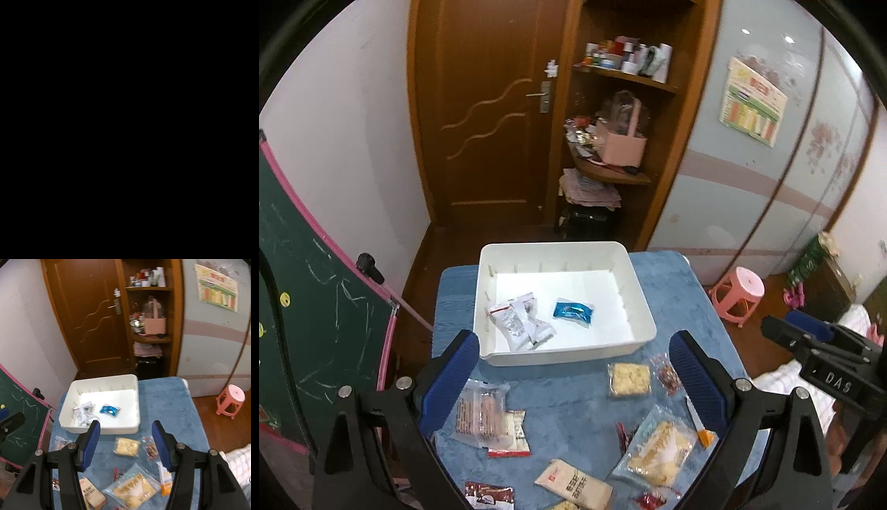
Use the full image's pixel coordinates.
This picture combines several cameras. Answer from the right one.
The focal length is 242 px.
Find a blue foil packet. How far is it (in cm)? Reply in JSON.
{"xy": [573, 310], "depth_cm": 49.4}
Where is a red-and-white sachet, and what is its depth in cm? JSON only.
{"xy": [514, 436], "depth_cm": 31.5}
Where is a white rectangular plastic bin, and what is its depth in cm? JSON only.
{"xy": [641, 310], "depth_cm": 45.1}
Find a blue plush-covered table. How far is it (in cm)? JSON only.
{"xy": [667, 299], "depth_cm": 56.4}
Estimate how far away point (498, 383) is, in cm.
38.7
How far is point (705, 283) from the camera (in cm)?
151.9
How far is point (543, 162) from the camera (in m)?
1.40
